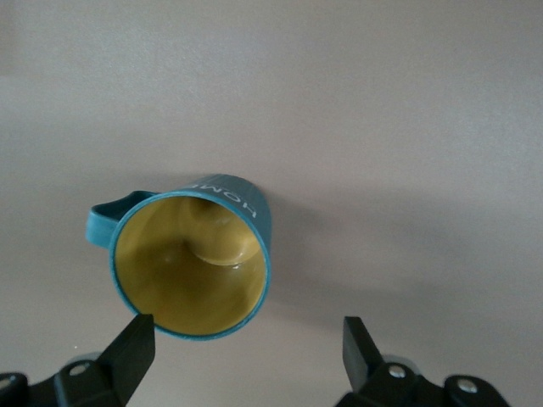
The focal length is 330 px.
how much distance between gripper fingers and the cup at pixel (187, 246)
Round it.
~12 centimetres
